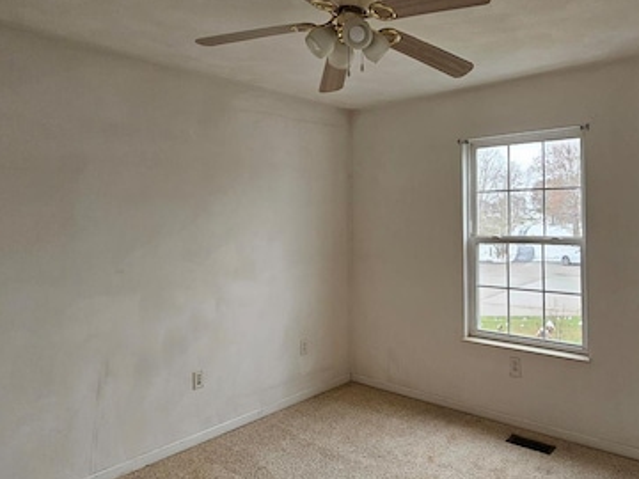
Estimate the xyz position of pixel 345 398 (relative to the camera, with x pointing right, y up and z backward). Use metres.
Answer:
(0.23, -1.21, -3.99)

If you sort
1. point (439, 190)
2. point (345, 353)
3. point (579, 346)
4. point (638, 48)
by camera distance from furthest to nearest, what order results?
point (345, 353) → point (439, 190) → point (579, 346) → point (638, 48)

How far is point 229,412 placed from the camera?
140 inches

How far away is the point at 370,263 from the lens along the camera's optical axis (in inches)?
165

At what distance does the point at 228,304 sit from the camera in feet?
11.6

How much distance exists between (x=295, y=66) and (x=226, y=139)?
74cm

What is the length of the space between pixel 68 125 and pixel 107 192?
396mm

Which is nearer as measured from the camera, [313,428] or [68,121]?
[68,121]

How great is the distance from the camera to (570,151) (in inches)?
119

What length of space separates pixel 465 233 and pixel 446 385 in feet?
3.72

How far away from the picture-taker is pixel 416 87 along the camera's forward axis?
11.2ft

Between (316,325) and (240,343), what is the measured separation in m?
0.72

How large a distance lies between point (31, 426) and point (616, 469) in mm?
3049

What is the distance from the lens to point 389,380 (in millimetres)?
4085

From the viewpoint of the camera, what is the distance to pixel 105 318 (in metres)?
3.00

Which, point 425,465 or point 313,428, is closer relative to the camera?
point 425,465

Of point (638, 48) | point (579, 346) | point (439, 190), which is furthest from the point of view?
point (439, 190)

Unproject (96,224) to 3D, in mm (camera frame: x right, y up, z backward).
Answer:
(-1167, 96, -2942)

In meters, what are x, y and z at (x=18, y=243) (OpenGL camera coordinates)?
(-1.41, -0.01, -2.69)

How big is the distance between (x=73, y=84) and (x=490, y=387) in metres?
3.14

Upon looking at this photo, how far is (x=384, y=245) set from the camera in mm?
4076

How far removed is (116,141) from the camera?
9.80 ft

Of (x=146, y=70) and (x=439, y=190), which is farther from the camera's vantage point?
(x=439, y=190)
